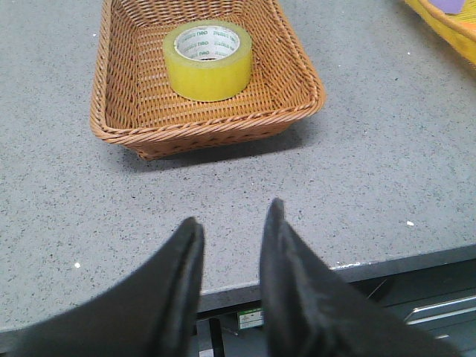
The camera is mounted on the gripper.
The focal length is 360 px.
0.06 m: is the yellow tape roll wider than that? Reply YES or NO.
YES
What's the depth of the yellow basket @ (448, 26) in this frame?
0.471 m
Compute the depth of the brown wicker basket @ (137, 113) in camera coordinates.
0.452 m
